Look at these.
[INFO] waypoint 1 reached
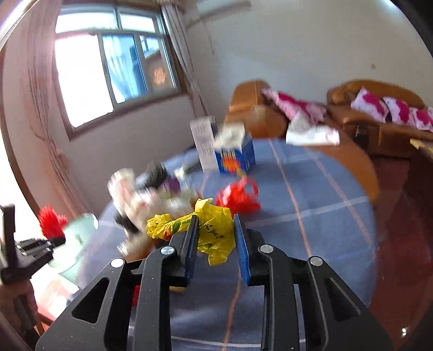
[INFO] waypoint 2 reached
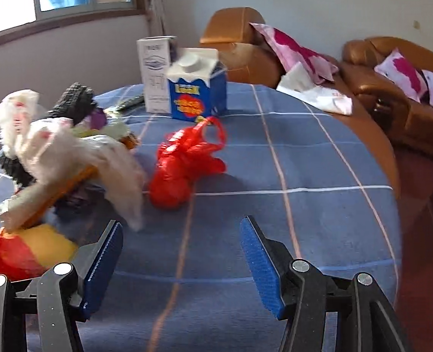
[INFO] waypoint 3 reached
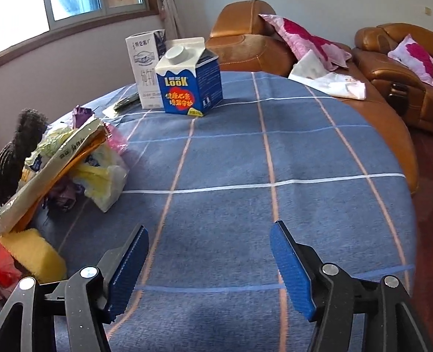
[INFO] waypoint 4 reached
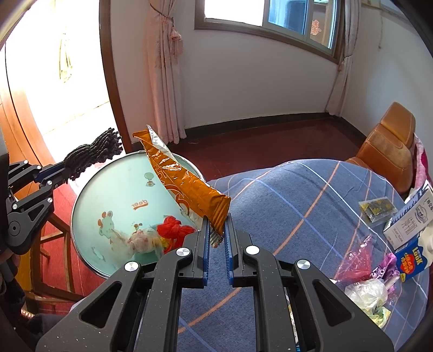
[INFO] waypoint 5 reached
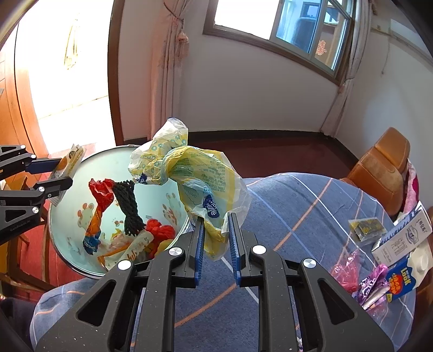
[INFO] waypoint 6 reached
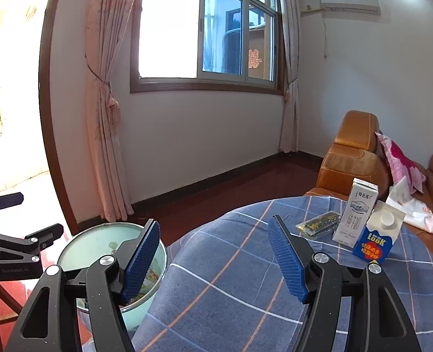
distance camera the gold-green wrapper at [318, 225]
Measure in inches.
Maybe 14.9 inches.
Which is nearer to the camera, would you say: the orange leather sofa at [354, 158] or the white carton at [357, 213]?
Closer: the white carton
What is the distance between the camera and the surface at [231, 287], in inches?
Depth: 10.3 inches.
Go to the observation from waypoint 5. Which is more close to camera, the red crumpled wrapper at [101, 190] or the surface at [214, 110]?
The red crumpled wrapper at [101, 190] is closest.
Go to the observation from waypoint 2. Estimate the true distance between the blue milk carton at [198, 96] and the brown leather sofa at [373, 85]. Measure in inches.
My estimate is 63.3 inches.
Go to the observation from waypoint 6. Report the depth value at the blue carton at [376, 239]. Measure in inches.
I'd say 10.5 inches.
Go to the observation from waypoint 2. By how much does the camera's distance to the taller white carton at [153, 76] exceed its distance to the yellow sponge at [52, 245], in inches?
About 8.7 inches.
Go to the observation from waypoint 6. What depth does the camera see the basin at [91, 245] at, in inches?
It's roughly 14.0 inches from the lens.
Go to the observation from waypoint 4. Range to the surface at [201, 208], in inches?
Its depth is about 4.6 inches.
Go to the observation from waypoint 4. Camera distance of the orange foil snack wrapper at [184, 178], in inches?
It's about 5.1 inches away.
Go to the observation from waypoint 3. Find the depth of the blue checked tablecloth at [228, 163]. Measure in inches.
Depth: 8.9 inches.
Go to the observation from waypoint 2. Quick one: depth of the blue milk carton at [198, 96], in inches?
Depth: 13.1 inches.
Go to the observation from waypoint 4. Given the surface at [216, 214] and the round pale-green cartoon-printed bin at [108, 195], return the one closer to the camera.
The surface at [216, 214] sits closer.
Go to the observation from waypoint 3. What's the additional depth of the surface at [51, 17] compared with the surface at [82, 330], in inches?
Approximately 36.0 inches.
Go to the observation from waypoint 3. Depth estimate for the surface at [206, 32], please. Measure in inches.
Somewhere near 87.6 inches.
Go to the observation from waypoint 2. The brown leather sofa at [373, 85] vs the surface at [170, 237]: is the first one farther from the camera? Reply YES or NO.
YES
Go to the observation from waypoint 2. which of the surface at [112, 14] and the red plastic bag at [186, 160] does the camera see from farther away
the surface at [112, 14]
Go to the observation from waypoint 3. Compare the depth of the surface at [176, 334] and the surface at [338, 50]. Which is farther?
The farther one is the surface at [338, 50].
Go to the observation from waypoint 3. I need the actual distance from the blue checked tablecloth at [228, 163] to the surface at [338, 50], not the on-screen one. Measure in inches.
Around 69.4 inches.
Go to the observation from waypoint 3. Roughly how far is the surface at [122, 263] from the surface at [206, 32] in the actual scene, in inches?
107.1 inches
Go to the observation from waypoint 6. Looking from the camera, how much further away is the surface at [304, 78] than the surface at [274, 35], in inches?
12.2 inches, approximately.
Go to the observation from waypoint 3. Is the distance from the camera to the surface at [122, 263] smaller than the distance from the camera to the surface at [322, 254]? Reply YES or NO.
YES
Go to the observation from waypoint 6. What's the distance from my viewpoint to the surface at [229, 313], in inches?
8.7 inches, roughly.
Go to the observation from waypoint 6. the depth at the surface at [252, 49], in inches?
Maybe 71.6 inches.
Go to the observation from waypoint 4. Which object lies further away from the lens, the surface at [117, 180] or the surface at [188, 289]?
The surface at [117, 180].
